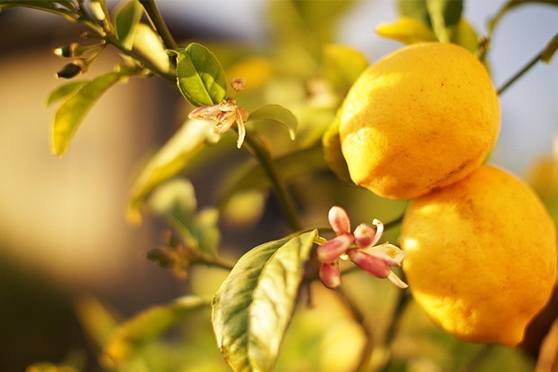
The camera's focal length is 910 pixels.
deeper object, the point at (465, 201) vs the green leaf near (147, 328): The green leaf near (147, 328)
spatial distance the point at (461, 217) to the green leaf near (147, 328): 0.188 meters
the ripe lemon near (480, 255) ↔ the flower stem near (273, 178) distance: 0.097 meters
the ripe lemon near (480, 255) depth estimate: 0.351 meters
depth to the flower stem near (273, 178): 0.394 meters
sensor-to-point at (362, 159) distance: 0.350 meters
distance the point at (469, 292) to the point at (465, 201): 0.036 meters
viewer distance to the point at (461, 217): 0.358 meters
